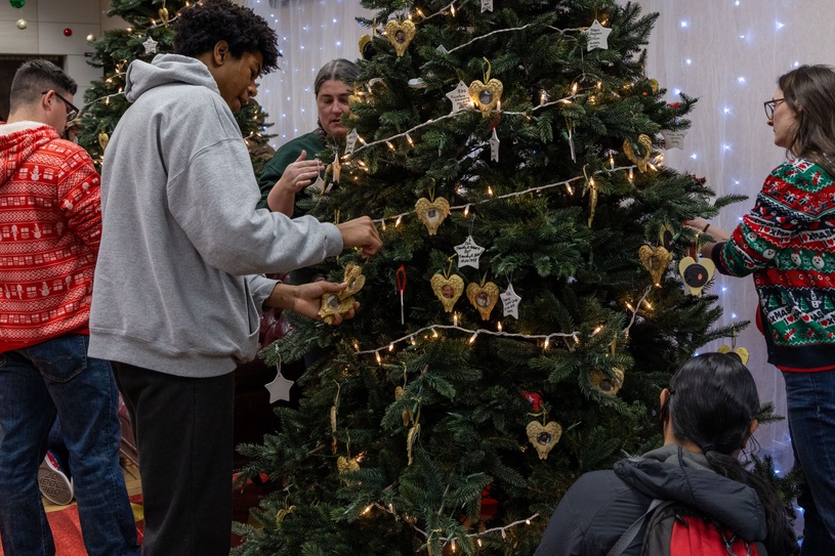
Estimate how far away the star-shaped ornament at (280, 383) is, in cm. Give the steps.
Endpoints: (277, 365), (277, 402)
Real span ~ 10.0 cm
Span in the image = 402 - 365 = 37 px
Focal length ~ 910 px
Depth = focal length * real span / span in the image = 910 * 10.0 / 37 = 245.9 cm
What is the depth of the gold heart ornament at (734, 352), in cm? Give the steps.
Endpoints: (718, 348), (747, 363)
Real span ~ 8.0 cm
Span in the image = sqrt((747 - 718)**2 + (363 - 348)**2) = 33 px
Depth = focal length * real span / span in the image = 910 * 8.0 / 33 = 220.6 cm
